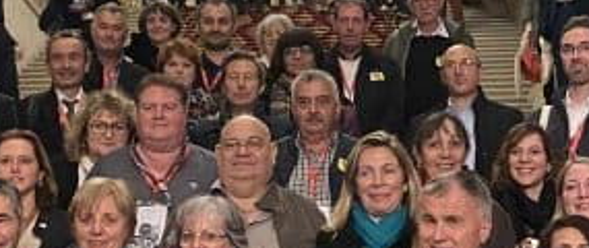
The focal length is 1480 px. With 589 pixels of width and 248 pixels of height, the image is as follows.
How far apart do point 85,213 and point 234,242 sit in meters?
0.56

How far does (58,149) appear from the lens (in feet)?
25.2

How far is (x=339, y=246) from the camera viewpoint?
4994 mm

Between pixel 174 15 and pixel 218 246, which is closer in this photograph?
pixel 218 246

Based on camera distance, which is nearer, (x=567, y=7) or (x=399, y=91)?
(x=399, y=91)

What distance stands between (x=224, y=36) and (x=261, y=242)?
11.0 feet

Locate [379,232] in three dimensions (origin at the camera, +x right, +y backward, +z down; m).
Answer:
(0.29, -5.04, 0.37)

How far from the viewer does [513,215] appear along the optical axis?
5741mm

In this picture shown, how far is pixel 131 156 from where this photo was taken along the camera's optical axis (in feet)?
20.0

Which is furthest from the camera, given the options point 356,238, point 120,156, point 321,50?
point 321,50

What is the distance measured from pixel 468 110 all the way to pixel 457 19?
10.1 metres

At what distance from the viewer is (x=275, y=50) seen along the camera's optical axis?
7637 mm

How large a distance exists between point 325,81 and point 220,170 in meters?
0.90

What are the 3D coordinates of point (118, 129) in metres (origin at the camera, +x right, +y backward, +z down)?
(-0.78, -6.57, 0.02)

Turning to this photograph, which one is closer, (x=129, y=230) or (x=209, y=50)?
(x=129, y=230)

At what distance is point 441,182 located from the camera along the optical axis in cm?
420

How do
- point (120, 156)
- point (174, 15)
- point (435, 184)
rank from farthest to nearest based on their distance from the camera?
point (174, 15) → point (120, 156) → point (435, 184)

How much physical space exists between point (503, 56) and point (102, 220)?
538 inches

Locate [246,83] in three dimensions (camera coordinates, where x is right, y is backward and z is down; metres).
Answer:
(-0.23, -7.25, -0.20)

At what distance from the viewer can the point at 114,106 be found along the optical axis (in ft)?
21.7

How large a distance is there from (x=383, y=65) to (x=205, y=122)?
3.47ft

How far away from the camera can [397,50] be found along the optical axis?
337 inches

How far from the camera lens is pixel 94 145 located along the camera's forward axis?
21.6 ft
